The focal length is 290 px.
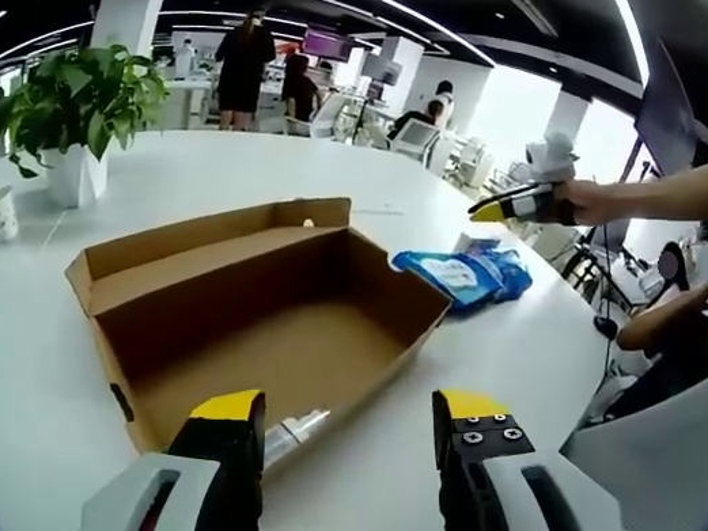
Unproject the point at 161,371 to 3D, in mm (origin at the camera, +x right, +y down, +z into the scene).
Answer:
(-181, 99, 210)

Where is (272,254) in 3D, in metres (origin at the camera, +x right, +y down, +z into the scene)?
(-0.078, -0.011, 0.268)

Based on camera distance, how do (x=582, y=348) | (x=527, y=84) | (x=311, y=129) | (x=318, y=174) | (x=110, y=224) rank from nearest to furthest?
(x=110, y=224), (x=582, y=348), (x=318, y=174), (x=311, y=129), (x=527, y=84)

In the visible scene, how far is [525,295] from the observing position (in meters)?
0.534

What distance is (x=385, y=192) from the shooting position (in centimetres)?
75.8

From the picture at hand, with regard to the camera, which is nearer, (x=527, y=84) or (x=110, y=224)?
(x=110, y=224)

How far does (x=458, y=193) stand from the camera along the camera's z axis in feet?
3.298

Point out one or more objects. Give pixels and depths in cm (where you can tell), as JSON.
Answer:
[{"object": "blue soft tissue pack", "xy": [464, 275], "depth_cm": 44.4}, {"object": "potted plant", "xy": [76, 114]}, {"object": "brown cardboard shoe box", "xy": [267, 318], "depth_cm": 30.6}, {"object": "small white cup", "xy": [4, 212]}]

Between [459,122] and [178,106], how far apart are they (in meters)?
5.000

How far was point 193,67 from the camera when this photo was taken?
371.7 centimetres

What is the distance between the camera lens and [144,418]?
0.168 meters

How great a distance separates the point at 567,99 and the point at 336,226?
5546 millimetres

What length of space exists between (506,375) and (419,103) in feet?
21.674

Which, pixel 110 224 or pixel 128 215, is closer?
pixel 110 224

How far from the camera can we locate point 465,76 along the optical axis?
4.751m

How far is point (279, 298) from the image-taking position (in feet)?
1.034

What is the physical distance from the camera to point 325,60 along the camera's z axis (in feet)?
9.573

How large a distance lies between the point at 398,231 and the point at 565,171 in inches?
13.84
